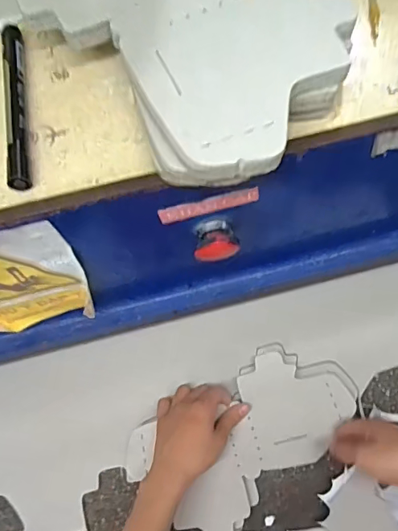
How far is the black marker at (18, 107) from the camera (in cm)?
35.6
